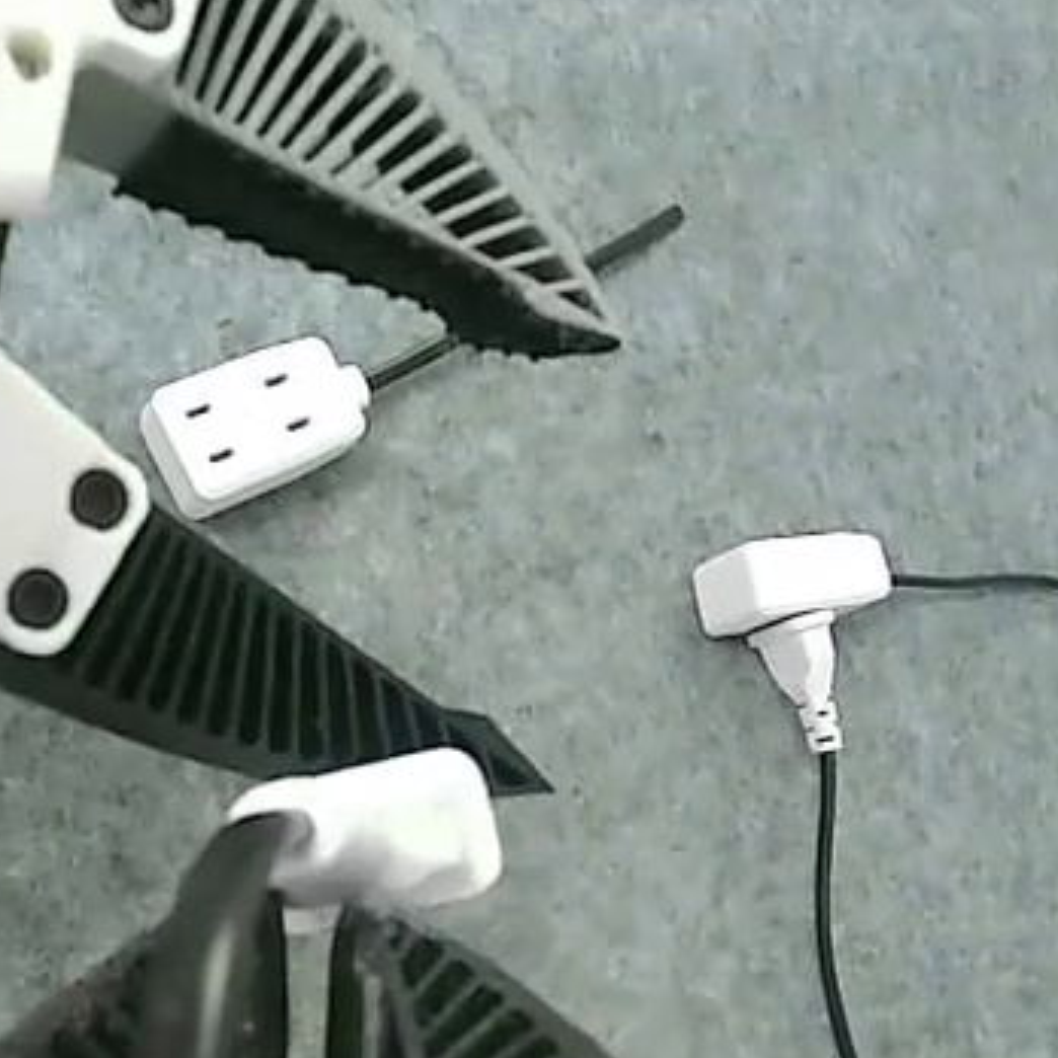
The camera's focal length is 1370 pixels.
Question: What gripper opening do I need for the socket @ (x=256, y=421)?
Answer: That'd be about 3.2 cm.

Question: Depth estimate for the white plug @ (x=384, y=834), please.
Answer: The camera is 11.9 cm from the white plug @ (x=384, y=834).

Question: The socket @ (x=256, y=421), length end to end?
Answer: I'd put the socket @ (x=256, y=421) at 5.8 cm.

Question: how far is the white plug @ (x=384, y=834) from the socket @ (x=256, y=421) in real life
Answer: approx 22.7 cm

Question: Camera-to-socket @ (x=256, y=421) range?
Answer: I'd say 32.8 cm.

